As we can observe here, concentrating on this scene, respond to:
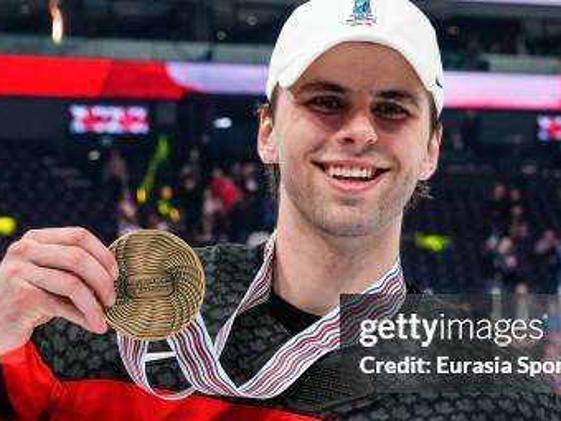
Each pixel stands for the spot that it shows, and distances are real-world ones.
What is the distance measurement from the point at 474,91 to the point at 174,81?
489cm

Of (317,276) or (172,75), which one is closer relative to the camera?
(317,276)

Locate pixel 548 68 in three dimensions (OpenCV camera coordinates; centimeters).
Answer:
(447, -236, 2111)

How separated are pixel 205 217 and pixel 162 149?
3172 millimetres

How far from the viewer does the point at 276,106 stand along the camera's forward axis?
1.76 m

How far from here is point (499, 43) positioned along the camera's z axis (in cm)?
2141

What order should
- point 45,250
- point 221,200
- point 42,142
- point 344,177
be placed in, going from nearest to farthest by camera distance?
point 45,250
point 344,177
point 221,200
point 42,142

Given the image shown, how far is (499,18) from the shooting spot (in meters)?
22.0

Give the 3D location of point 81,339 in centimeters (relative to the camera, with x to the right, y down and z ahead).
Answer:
(-27, 17, 167)

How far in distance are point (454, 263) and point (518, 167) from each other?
132 inches

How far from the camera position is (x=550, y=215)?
18.1 m

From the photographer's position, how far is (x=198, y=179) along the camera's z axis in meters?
16.8

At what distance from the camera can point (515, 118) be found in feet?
70.8

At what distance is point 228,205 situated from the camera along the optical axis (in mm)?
15554

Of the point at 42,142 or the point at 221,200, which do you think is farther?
the point at 42,142

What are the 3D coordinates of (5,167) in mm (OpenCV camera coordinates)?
(-3836, -600, 17469)

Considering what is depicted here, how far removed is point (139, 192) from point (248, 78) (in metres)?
3.04

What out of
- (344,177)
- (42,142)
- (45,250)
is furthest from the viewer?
(42,142)

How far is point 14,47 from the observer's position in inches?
716

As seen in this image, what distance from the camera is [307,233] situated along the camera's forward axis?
171 centimetres

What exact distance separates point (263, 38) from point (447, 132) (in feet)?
10.9

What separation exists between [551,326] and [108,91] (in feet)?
56.3

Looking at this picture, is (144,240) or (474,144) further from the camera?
(474,144)
